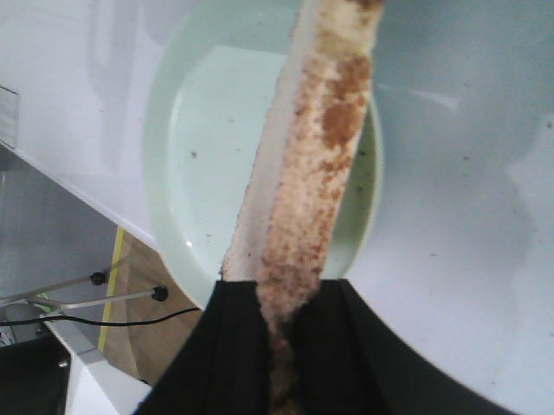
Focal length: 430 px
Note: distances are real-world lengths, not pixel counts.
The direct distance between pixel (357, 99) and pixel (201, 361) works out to 6.6 centimetres.
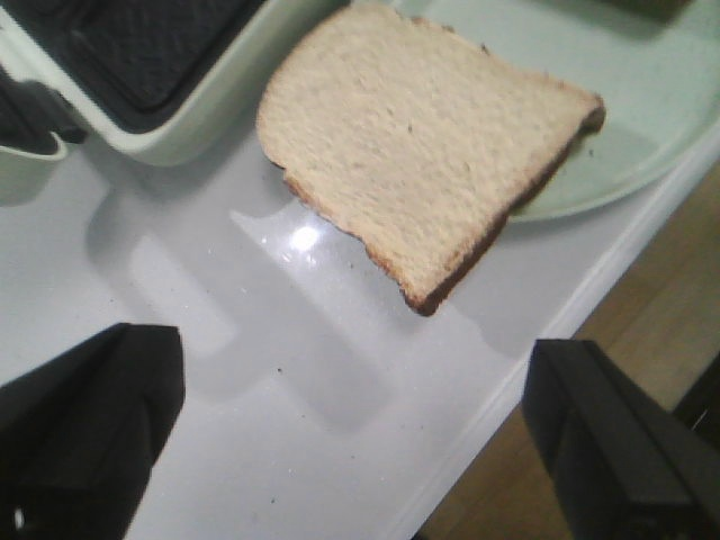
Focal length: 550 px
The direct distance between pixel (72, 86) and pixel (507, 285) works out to 25.4 centimetres.
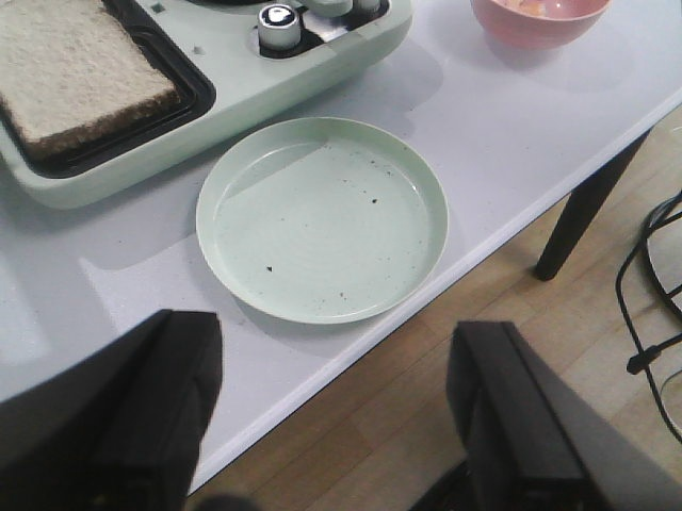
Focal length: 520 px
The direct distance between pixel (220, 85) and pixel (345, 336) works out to 21.0 centimetres.
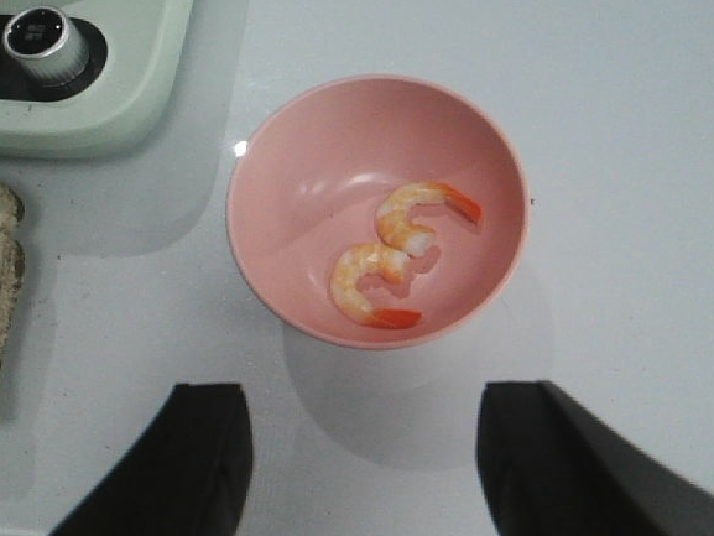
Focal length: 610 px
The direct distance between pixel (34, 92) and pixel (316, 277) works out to 16.6 centimetres.
